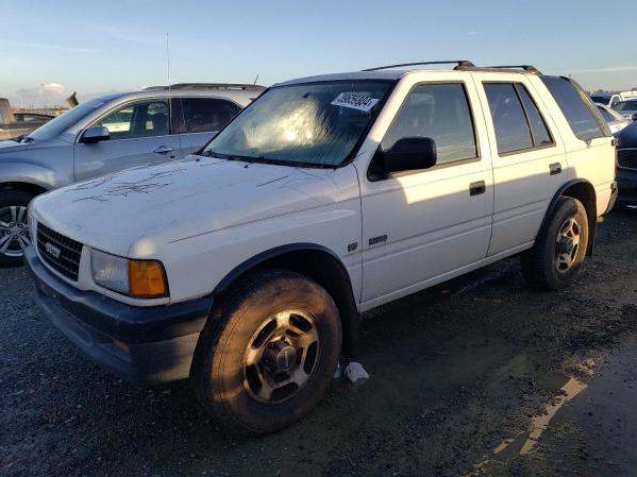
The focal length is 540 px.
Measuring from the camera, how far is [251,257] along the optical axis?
2.60 metres

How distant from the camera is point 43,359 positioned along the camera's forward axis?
3693 mm

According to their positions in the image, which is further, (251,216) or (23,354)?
(23,354)

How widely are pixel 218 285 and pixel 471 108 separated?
2318mm

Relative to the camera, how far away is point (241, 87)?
7.14 m

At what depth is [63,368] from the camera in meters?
3.57

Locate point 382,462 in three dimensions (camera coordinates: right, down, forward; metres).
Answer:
(0.31, 1.07, 2.57)

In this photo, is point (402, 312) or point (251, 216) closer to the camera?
point (251, 216)

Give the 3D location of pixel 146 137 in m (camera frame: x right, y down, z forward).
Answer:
(-2.00, -1.18, 6.27)

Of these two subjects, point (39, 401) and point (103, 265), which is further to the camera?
point (39, 401)

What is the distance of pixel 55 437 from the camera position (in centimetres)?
285

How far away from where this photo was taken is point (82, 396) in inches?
127

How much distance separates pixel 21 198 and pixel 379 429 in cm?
481

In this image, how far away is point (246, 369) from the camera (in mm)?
2668

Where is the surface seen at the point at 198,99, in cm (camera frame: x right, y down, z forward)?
(-148, -172, 664)

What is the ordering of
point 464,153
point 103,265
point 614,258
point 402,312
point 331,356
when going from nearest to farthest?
1. point 103,265
2. point 331,356
3. point 464,153
4. point 402,312
5. point 614,258

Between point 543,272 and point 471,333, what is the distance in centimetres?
103

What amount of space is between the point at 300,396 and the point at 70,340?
1.21 m

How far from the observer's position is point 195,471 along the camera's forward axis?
2563 millimetres

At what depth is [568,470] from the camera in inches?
97.5

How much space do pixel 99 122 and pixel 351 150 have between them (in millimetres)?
4040

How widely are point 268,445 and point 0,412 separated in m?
1.60

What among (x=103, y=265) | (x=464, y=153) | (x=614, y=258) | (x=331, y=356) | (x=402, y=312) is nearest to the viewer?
(x=103, y=265)
